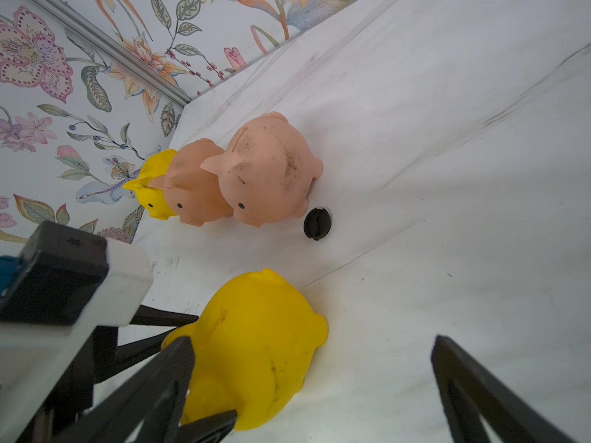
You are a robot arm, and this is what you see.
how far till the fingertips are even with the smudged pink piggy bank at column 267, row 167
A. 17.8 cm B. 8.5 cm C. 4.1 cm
A
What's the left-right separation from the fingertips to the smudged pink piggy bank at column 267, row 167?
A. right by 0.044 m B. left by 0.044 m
B
